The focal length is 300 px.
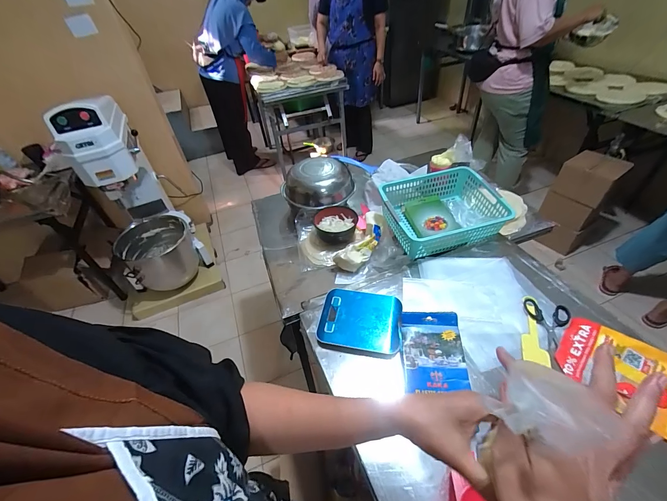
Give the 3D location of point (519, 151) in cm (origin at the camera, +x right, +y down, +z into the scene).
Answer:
(113.7, -60.8, 184.4)

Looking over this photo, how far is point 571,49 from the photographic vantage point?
207.4 centimetres

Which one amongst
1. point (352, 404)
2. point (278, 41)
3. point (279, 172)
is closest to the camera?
point (352, 404)

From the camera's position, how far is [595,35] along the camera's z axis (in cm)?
157.6

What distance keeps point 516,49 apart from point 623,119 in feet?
2.305

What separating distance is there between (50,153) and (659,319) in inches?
122.22

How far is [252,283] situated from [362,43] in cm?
204.5

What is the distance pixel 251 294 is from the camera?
5.930ft

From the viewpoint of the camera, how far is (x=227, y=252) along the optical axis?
209.2cm

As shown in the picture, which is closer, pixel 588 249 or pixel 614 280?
pixel 614 280

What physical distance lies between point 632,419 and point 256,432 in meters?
0.322

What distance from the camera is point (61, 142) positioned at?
47.30 inches

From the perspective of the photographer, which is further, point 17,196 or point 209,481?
point 17,196

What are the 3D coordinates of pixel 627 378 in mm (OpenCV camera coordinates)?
(541, 236, 553)

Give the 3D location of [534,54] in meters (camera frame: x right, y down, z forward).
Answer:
(1.050, -1.024, 1.573)

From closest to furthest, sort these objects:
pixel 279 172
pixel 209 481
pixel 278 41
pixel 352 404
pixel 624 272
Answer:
pixel 209 481
pixel 352 404
pixel 624 272
pixel 278 41
pixel 279 172

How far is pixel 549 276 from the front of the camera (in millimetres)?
733

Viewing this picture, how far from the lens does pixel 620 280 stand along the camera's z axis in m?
1.502

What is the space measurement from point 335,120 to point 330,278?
5.947 ft

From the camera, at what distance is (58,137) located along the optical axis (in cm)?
119.1

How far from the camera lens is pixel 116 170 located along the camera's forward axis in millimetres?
1308

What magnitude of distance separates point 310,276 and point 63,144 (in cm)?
114.7

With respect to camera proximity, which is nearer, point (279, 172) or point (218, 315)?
point (218, 315)
